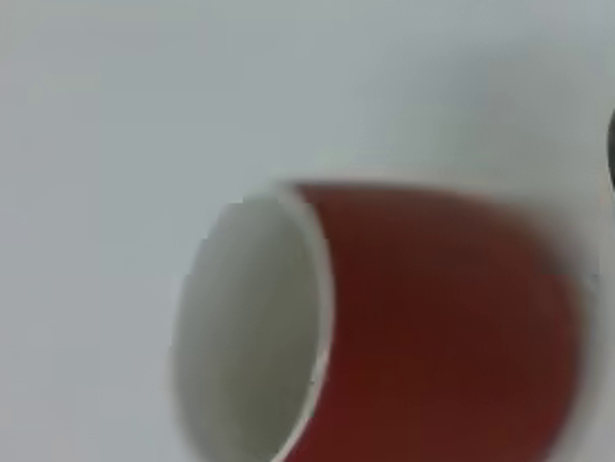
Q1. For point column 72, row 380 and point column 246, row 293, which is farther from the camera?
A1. Point column 72, row 380

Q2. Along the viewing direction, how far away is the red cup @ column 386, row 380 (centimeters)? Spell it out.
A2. Thirty-three centimetres

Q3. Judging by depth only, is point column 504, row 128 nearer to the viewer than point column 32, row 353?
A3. Yes

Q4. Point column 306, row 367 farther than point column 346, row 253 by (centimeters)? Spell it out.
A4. Six centimetres

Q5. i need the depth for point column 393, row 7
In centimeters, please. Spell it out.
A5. Forty-seven centimetres

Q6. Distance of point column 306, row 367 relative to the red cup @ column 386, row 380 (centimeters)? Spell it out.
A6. Seven centimetres

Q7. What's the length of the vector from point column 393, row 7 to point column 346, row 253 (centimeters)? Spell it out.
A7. Sixteen centimetres

